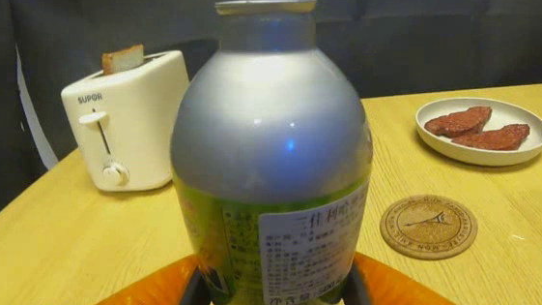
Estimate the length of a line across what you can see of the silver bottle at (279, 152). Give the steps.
Real size ≈ 5.5 cm
Opposite edges: (173, 133), (370, 170)
Size in the image = √((370 − 173)² + (170 − 133)²) = 200 px
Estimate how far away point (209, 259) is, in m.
0.094
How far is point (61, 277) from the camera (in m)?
0.220
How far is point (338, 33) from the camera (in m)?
0.639
